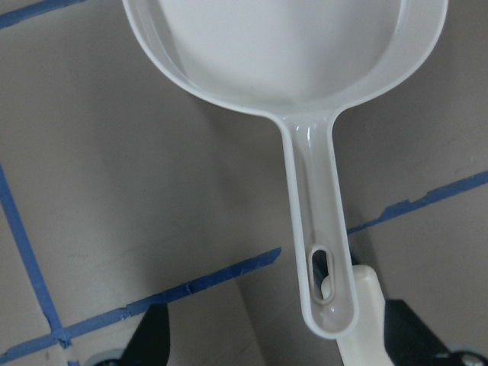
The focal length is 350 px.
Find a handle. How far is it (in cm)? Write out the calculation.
Pixel: (317, 216)
Opposite edges: (305, 115), (328, 338)
Apparent span = √((328 − 305)² + (338 − 115)²) = 224 px
Real span ≈ 12.7 cm
Distance from the camera = focal length × real span / apparent span = 350 × 12.7 / 224 = 19.8 cm
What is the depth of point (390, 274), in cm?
28.9
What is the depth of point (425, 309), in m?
0.292
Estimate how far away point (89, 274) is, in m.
0.276
